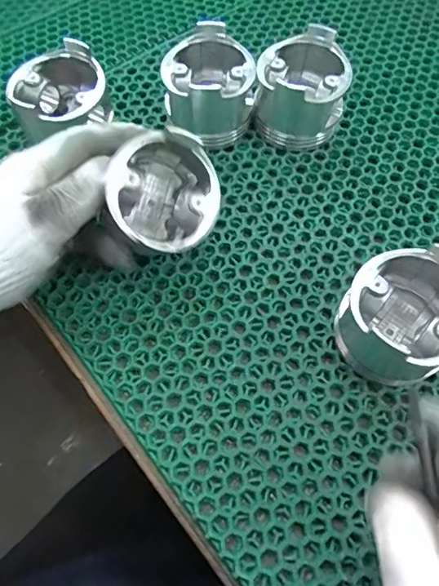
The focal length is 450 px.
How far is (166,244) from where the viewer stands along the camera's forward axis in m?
0.273

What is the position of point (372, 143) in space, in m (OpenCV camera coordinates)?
(0.125, -0.122, 0.369)

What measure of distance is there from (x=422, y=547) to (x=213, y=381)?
14.9cm

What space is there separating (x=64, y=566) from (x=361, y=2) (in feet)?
1.905

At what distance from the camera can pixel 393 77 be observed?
15.81 inches

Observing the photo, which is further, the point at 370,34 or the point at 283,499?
the point at 370,34

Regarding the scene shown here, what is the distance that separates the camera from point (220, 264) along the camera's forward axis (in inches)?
12.68

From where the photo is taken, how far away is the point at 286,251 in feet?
1.071

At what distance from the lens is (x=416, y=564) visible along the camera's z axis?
162mm

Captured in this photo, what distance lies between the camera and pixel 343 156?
1.190ft

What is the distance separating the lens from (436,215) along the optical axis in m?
0.339

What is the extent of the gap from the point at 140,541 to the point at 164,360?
188mm

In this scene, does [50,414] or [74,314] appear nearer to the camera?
[74,314]

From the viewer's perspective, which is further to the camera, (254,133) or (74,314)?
(254,133)

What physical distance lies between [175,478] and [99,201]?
0.167 metres

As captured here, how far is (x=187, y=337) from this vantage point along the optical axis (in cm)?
29.9

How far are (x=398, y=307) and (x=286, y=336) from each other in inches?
2.98

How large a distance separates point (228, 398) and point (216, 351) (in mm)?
32

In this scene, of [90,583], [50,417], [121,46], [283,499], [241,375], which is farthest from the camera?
[50,417]

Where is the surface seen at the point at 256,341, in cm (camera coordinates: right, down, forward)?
(2.4, 3.2, 29.9)

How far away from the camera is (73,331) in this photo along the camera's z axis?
300 mm

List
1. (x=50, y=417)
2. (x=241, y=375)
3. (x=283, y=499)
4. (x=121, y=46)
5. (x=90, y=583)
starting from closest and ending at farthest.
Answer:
(x=283, y=499) < (x=241, y=375) < (x=90, y=583) < (x=121, y=46) < (x=50, y=417)

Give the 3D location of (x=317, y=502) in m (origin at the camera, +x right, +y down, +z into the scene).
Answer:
(0.056, 0.119, 0.258)
